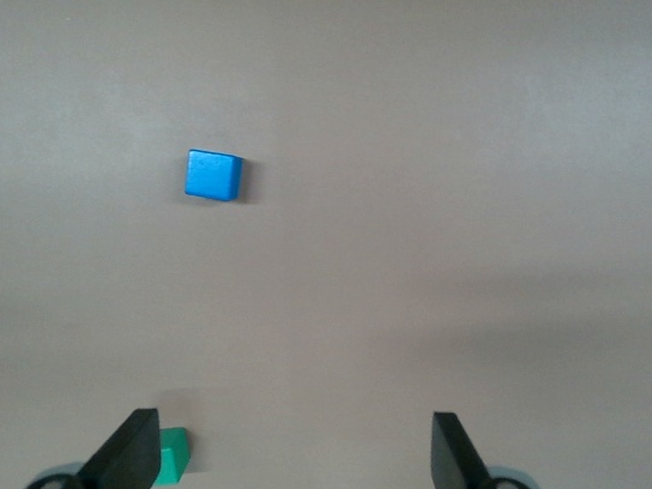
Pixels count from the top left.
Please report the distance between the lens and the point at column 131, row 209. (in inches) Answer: approx. 22.0in
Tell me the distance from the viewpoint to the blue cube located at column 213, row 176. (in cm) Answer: approx. 50.5cm
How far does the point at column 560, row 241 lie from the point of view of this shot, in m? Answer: approx. 0.562m
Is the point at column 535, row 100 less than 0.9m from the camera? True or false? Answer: true
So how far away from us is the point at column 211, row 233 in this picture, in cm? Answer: approx. 56.3cm
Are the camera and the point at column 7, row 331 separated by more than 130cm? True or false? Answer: false
